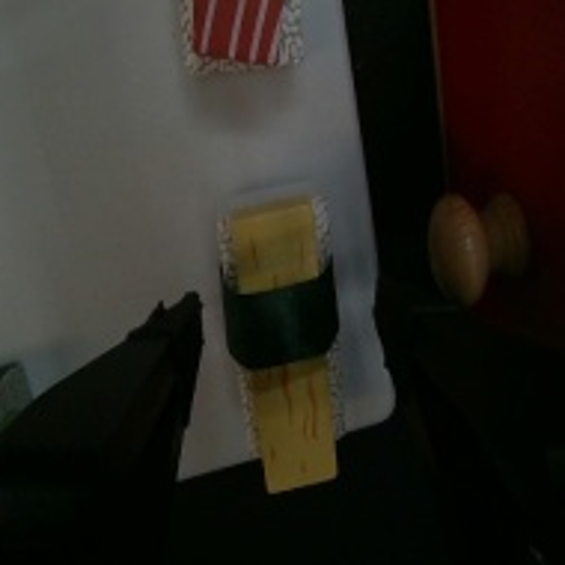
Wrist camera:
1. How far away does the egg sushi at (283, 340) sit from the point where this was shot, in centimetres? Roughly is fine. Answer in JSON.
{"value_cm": 15}
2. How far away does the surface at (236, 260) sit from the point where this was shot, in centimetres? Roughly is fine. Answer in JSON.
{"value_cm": 15}
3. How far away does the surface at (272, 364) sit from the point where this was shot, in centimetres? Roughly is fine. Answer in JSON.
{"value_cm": 15}
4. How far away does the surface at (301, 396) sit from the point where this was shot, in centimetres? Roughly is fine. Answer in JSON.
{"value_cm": 16}
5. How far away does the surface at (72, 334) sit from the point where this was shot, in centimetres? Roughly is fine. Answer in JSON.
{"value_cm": 18}
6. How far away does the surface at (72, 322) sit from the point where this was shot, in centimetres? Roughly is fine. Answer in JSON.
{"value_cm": 18}
